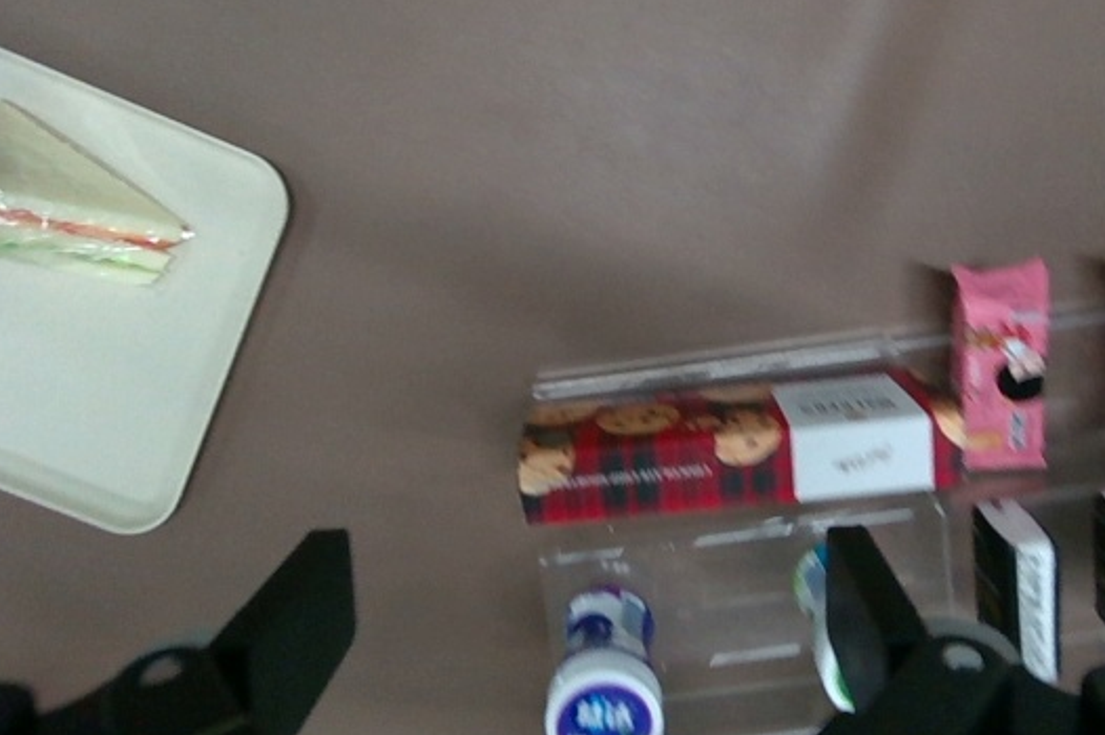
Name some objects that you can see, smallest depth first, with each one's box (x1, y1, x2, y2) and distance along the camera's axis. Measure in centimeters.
1. small black box: [973, 500, 1061, 682]; 39.9 cm
2. red cookie box: [519, 368, 960, 523]; 42.1 cm
3. pink snack packet: [952, 258, 1050, 470]; 46.4 cm

